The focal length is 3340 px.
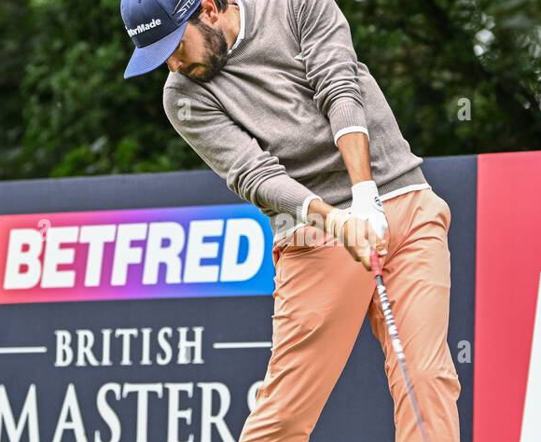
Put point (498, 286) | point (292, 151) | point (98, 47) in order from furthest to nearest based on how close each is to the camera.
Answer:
point (98, 47), point (498, 286), point (292, 151)

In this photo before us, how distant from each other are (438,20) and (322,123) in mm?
13256

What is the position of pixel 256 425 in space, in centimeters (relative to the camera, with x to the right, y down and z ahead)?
(-4, 64, 1043)

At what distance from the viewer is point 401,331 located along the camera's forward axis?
10.3 m

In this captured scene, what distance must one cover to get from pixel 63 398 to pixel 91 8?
11.0 m

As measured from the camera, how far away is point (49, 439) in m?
15.5

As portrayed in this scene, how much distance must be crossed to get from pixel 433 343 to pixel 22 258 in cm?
584

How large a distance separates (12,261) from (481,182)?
2694mm

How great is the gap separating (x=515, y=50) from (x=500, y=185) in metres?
10.1

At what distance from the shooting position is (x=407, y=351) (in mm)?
10239

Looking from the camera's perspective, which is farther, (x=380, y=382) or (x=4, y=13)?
(x=4, y=13)

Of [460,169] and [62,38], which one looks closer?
[460,169]

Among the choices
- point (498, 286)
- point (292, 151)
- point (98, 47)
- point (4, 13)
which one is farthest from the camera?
point (4, 13)

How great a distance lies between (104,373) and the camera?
50.3 ft

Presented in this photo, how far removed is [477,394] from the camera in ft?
45.4

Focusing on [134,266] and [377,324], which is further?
[134,266]

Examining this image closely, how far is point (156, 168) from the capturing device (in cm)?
2407

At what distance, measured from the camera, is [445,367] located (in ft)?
33.4

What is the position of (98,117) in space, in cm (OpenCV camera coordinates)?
(-130, -78, 2523)

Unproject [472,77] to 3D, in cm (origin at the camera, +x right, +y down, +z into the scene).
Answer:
(144, -102, 2372)

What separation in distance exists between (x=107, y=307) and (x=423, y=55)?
890 cm

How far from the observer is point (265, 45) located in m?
10.7

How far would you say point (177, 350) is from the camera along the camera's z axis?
15.1 metres
